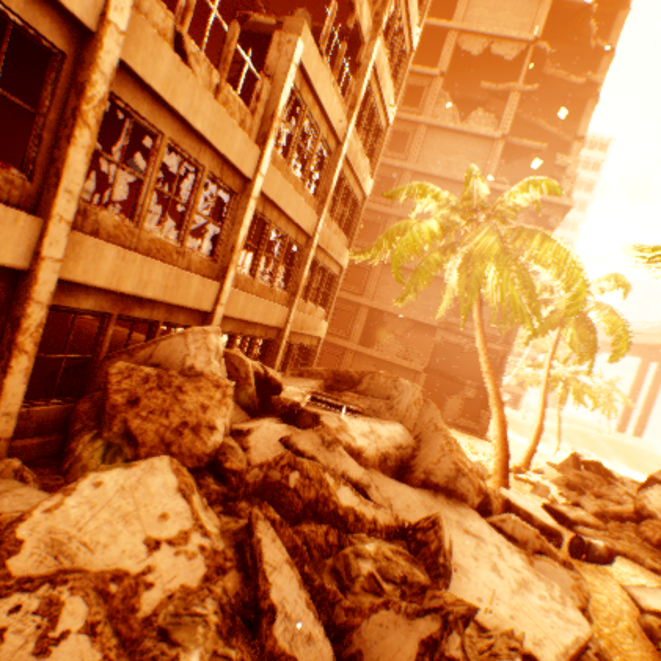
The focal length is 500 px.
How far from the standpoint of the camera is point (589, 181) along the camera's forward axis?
2981 inches

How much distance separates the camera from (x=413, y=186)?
18871 mm

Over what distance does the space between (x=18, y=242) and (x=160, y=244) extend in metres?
3.01

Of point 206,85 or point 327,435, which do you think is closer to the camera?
point 327,435

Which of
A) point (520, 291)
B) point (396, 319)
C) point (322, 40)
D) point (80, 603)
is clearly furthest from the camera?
point (396, 319)

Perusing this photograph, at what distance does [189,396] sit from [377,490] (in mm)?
3280

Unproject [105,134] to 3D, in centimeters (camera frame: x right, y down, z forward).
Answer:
(-541, -468, 1232)

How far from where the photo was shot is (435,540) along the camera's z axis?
6449 mm

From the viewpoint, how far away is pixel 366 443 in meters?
9.01

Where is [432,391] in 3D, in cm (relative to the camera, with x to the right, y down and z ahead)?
(862, 530, 4251)

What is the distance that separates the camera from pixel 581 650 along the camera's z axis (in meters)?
7.30

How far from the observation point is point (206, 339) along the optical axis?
25.6 ft

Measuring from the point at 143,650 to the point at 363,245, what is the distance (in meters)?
32.1

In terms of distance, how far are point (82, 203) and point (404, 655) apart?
676 cm

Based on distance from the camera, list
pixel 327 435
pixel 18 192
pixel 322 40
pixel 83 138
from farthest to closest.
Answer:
pixel 322 40 > pixel 327 435 > pixel 83 138 > pixel 18 192

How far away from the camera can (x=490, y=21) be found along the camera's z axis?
1329 inches

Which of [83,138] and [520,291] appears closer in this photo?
[83,138]

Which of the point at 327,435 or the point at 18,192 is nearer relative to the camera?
the point at 18,192

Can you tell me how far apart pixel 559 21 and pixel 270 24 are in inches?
1241

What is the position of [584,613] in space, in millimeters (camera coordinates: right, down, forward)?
(4554, 5082, 8773)

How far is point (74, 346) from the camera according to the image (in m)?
15.0

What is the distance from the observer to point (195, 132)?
351 inches

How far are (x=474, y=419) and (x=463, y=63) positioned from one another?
86.6 feet
